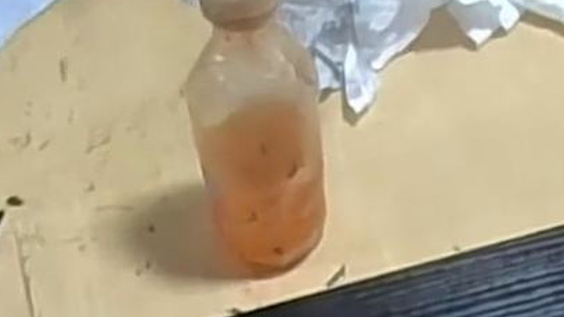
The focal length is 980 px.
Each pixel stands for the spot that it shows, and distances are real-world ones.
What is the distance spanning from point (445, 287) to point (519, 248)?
0.155ft

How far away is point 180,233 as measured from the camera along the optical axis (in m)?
0.643

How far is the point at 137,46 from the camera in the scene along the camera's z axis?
759 mm

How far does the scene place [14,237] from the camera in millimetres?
657

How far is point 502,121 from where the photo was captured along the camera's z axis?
0.688m

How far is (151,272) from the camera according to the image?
629 mm

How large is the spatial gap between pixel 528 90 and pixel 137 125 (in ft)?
0.926

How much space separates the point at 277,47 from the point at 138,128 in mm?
217

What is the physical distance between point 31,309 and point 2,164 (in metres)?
0.123

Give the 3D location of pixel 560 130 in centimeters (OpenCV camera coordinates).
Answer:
(19.6, -1.9, 67.7)

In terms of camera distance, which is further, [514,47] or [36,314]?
[514,47]

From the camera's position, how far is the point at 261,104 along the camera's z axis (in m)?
0.515

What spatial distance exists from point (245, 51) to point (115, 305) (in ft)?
0.660

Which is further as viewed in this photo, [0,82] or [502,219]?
[0,82]

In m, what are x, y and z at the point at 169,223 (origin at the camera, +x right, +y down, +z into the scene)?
(-0.072, 0.041, 0.649)

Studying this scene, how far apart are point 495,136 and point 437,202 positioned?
0.243 ft

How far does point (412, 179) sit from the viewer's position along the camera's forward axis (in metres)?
0.660

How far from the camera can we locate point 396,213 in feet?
2.103

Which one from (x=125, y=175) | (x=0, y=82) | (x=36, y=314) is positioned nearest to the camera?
(x=36, y=314)

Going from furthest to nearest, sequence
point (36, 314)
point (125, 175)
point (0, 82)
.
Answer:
1. point (0, 82)
2. point (125, 175)
3. point (36, 314)

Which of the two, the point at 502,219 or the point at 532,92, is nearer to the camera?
the point at 502,219

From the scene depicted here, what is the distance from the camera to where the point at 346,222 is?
0.637 m

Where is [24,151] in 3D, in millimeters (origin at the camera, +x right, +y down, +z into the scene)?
(-177, -6, 702)
